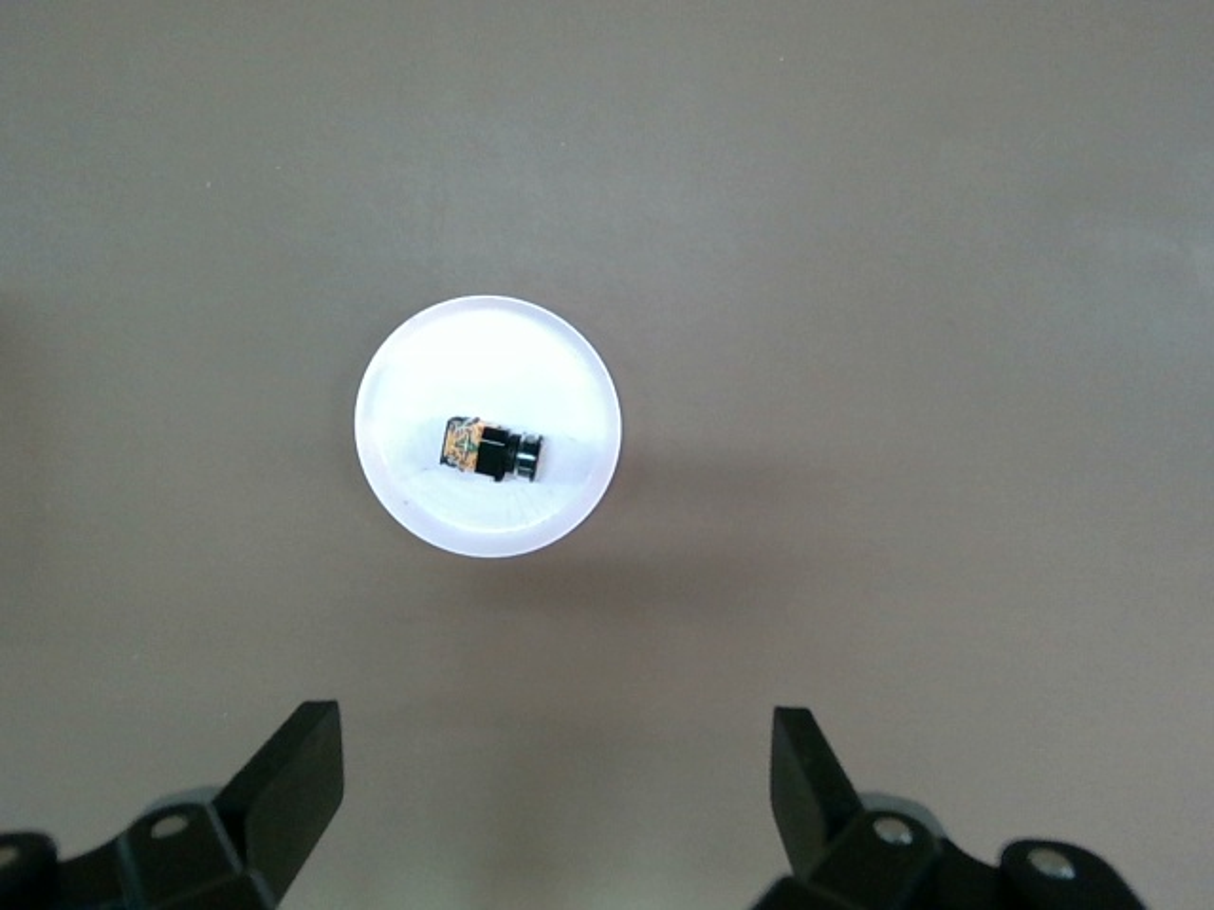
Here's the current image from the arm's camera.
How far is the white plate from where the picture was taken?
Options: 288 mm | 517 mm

517 mm

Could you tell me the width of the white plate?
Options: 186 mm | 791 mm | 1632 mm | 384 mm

186 mm

